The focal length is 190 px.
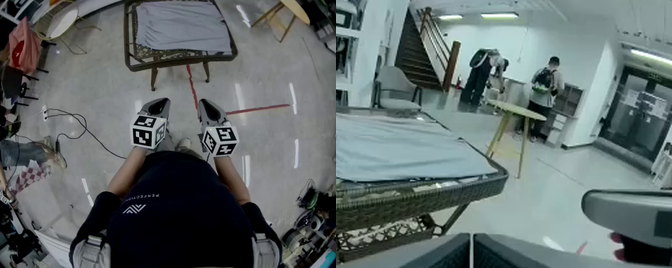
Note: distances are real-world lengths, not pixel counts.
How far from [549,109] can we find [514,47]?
2192 mm

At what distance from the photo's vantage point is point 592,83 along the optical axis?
389.8cm

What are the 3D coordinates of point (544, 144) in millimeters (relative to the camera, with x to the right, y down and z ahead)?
(824, 209, 4048)

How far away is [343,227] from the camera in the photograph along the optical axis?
262 millimetres

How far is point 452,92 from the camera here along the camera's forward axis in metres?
4.754

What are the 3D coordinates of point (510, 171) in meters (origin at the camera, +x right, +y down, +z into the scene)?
(0.081, 0.437, 2.278)

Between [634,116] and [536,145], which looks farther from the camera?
[634,116]

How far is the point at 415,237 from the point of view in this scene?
632mm

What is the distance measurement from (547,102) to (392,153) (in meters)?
3.297

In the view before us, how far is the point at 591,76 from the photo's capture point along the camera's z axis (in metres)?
3.893

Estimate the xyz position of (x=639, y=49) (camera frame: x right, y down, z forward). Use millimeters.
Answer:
(3070, -1863, 3949)

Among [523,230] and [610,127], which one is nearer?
[523,230]

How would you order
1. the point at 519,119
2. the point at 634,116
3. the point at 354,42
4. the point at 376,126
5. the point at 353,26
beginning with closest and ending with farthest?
the point at 376,126 < the point at 353,26 < the point at 354,42 < the point at 519,119 < the point at 634,116

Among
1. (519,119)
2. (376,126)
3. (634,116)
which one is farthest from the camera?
(634,116)

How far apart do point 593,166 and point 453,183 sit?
376.9 centimetres

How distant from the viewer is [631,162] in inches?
198.88

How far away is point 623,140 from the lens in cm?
552.3

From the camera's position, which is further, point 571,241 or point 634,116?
point 634,116

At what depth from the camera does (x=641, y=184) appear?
3614 mm

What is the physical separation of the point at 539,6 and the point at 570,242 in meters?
4.719

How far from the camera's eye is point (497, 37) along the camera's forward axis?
509.2cm

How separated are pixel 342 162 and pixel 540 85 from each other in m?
3.351

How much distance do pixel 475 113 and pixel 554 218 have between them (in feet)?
7.333
